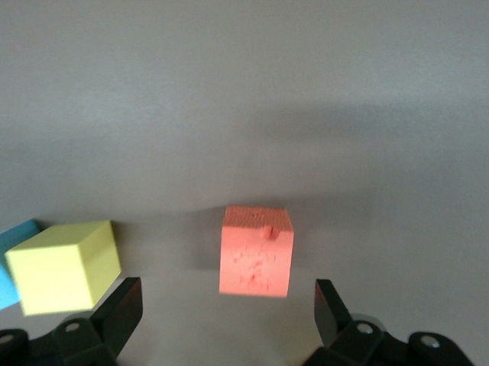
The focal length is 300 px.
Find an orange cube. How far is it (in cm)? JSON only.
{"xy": [257, 240], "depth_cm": 24.9}
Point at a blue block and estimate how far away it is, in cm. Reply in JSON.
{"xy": [16, 235], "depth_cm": 27.7}
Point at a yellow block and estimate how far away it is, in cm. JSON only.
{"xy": [63, 268], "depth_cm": 24.9}
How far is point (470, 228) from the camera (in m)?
0.313
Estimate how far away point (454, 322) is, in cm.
34.0
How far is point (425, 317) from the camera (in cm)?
33.8
